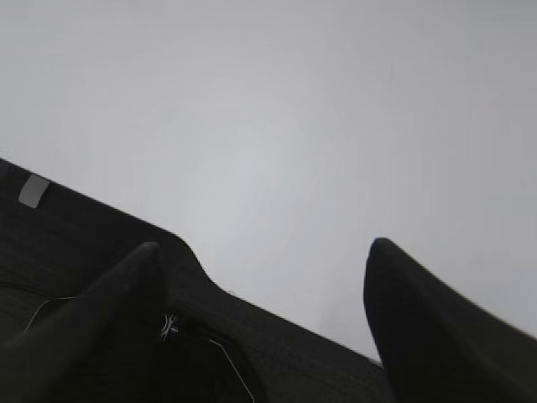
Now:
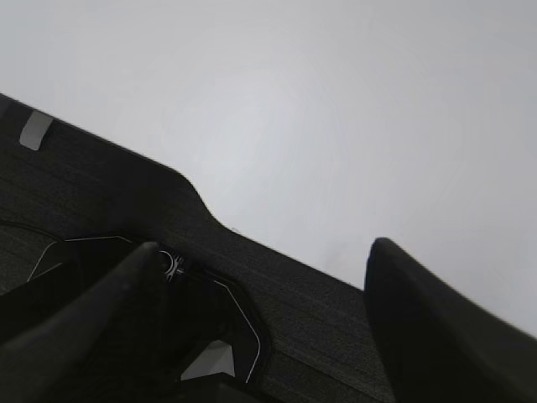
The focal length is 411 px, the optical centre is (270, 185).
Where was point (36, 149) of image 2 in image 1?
[34, 206]
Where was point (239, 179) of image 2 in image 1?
[234, 242]
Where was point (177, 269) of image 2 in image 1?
[171, 328]
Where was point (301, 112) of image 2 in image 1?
[292, 178]
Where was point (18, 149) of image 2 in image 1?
[16, 207]
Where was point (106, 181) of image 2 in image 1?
[103, 238]
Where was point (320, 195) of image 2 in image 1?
[311, 257]
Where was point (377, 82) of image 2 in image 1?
[360, 151]
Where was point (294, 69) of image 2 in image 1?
[284, 140]
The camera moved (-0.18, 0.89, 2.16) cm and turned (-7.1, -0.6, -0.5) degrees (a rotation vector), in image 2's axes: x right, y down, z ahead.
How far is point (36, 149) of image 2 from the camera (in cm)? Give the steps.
In image 1: (34, 206)
Lens distortion: small
Corrected for the turn = (34, 206) rotated by (7.1, 0.6, 0.5) degrees = (39, 153)
Disparity in y = 153 − 149 = 4 px, too small to triangulate
Estimated depth ≈ 103.4 cm
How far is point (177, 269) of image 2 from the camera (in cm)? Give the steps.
In image 1: (171, 328)
Lens distortion: small
Corrected for the turn = (171, 328) rotated by (7.1, 0.6, 0.5) degrees = (178, 272)
Disparity in y = 272 − 269 = 3 px, too small to triangulate
Estimated depth ≈ 88.6 cm
